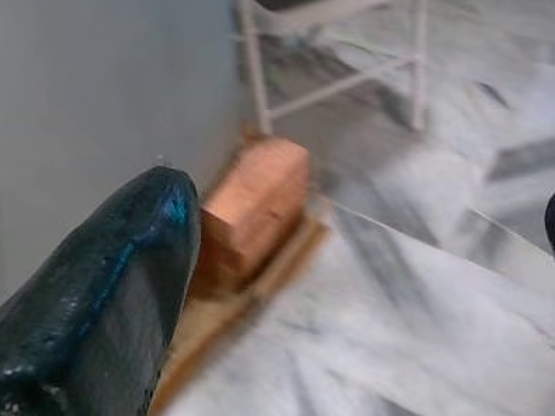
[request] I need the actual distance from pixel (40,280) to pixel (374,387), not the on-screen one. [inches] Roughly is fine. Digits only.
[reply] 35
[request] Need to know if pixel (552,415) is further from the camera than pixel (163,295).
[reply] Yes
[request] Say how far pixel (343,243) is from pixel (163,295). [inches] Roughly is fine. Digits only.
[reply] 39
[request] distance camera pixel (40,280)
[inches] Roughly is fine. Digits only.
[reply] 3
[request] How big is the depth gap between pixel (492,256) and pixel (374,387), in inches? Roughly is fine. Digits only.
[reply] 6
